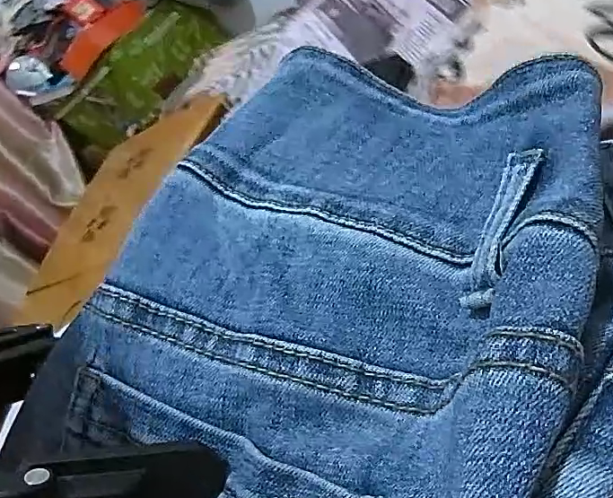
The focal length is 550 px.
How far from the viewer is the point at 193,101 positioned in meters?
1.040

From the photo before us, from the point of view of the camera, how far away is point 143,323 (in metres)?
0.169

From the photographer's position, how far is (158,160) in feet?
2.809

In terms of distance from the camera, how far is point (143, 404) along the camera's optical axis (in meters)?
0.157

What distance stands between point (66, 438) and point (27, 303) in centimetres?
80.7

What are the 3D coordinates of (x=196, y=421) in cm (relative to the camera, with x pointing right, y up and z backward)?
(-3.2, -4.7, -14.8)

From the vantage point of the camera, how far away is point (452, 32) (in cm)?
54.3

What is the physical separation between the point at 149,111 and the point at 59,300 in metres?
0.971

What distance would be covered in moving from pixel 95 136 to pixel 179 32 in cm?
42.3

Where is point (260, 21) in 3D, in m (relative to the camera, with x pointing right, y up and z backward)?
(-0.173, 0.775, -1.764)

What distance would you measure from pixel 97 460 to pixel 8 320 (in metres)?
1.641

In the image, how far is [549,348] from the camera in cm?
9.5

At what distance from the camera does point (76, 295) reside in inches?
28.71

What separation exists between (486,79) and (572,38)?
60mm

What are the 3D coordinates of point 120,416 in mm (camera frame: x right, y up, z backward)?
(-58, -48, -158)

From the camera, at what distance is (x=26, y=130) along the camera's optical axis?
5.454 feet

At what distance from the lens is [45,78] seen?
5.517 ft
